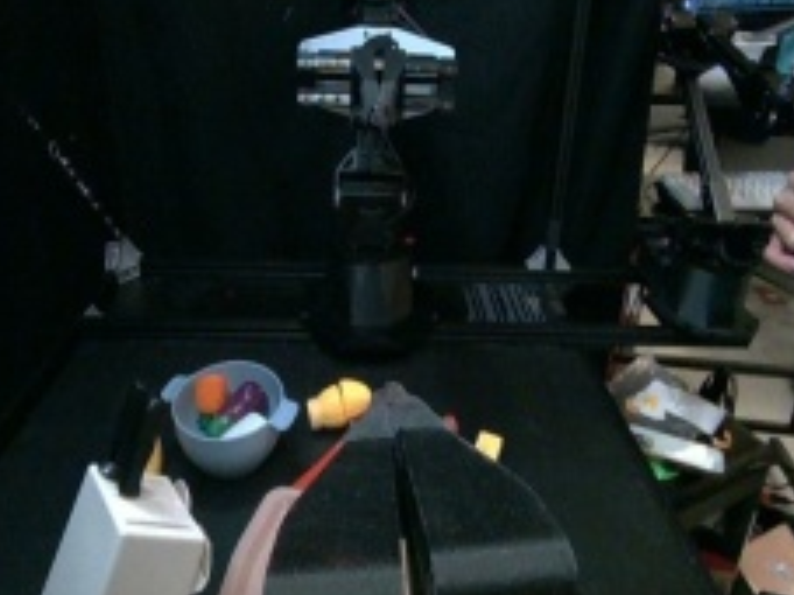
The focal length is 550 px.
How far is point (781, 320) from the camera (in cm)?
227.9
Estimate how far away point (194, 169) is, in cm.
94.1
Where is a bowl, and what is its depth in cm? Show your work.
Location: (253, 439)
Endpoints: (184, 445), (278, 378)
Span in pixels = sqrt((278 - 184)**2 + (445 - 378)**2) = 115 px
Actual span ~ 12.1 cm
Distance from the camera = focal length * actual span / span in pixels = 550 * 12.1 / 115 = 57.9 cm
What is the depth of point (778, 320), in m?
2.278
